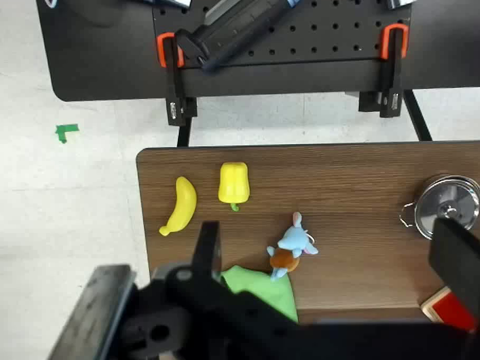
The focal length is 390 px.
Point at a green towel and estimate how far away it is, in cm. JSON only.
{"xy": [244, 279], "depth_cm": 61.9}
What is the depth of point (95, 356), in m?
0.08
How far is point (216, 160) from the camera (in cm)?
56.8
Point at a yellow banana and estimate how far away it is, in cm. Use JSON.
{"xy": [185, 201], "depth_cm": 56.9}
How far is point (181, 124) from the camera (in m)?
0.47
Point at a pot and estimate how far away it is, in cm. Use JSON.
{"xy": [451, 196], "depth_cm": 55.5}
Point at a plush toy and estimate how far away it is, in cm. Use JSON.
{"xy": [293, 242], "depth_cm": 57.8}
